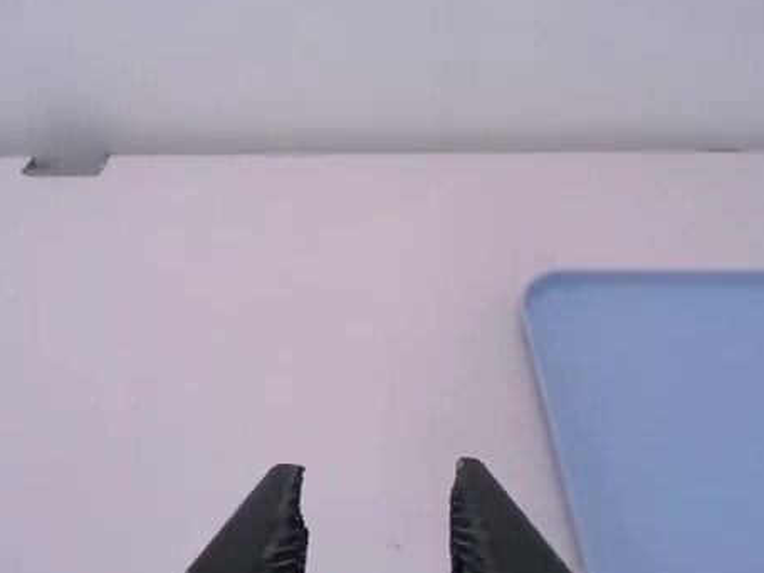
Question: How far to the side of the end effector does the blue tray at (726, 419) lie? A rough figure will do. Answer in a sentence.
Answer: The left/right displacement of the blue tray at (726, 419) relative to the tool tip is 19 cm right.

Question: In the approach direction, what's the distance between the fingertips and the blue tray at (726, 419)? A rough figure will do. Answer in a sentence.
Answer: The forward distance from the fingertips along the gripper's axis to the blue tray at (726, 419) is 21 cm.

